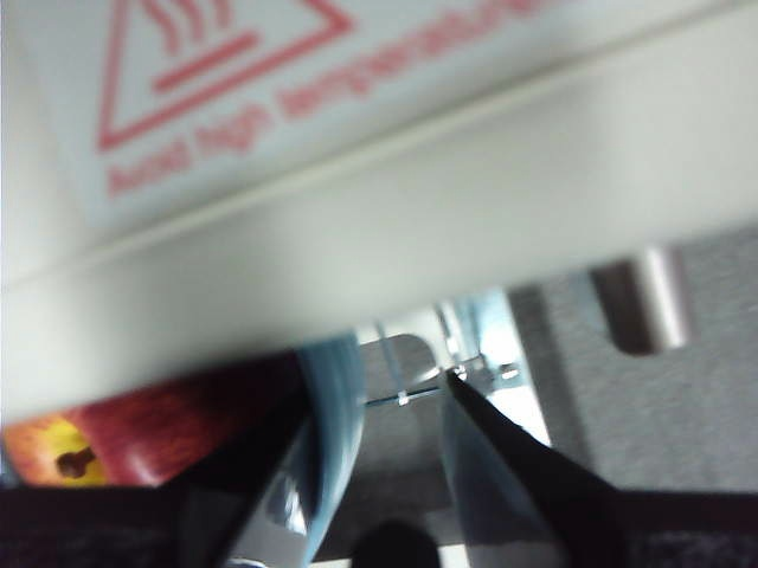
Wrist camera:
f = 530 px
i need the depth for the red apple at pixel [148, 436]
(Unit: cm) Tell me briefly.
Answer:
Maybe 12.4 cm.
